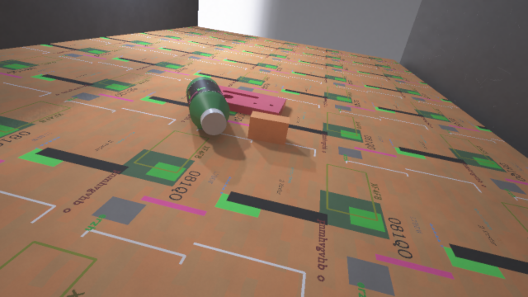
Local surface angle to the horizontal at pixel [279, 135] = 90 deg
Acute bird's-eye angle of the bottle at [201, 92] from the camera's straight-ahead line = 21 deg
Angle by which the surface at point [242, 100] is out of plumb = 88 deg
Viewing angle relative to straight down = 62 deg
